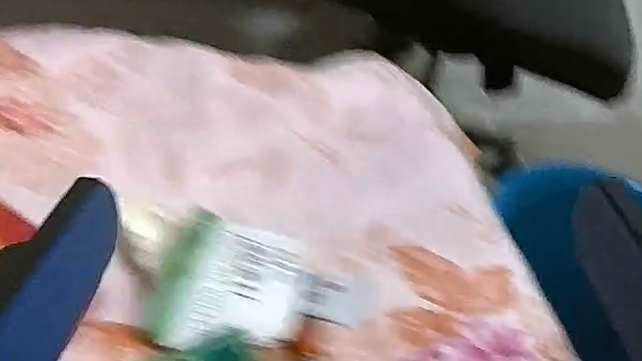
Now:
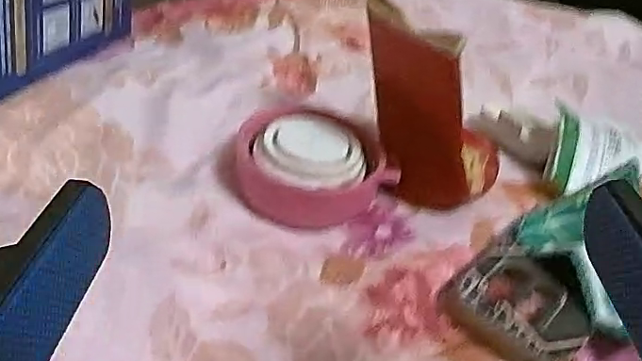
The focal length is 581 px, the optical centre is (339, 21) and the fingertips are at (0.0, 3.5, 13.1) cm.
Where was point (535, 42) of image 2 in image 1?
[231, 113]
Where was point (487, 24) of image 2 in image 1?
[176, 89]
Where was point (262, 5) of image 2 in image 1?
out of view
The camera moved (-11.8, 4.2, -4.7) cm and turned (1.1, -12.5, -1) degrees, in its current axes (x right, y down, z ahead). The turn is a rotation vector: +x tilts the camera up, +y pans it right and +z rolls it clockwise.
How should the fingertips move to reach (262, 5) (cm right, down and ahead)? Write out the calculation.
Same point in image 1: out of view, so can't triangulate
Depth ≈ 36.0 cm
Right of the camera = (x - centre x) * depth / focal length = (262 - 339) * 36.0 / 581 = -4.8 cm
Down from the camera = (y - centre y) * depth / focal length = (5 - 21) * 36.0 / 581 = -1.0 cm
Offset = (right, down, depth) - fingertips = (-4.8, -1.0, 36.0) - (0.0, 3.5, 13.1) = (-4.8, -4.5, 22.9) cm
Between the fingers? no
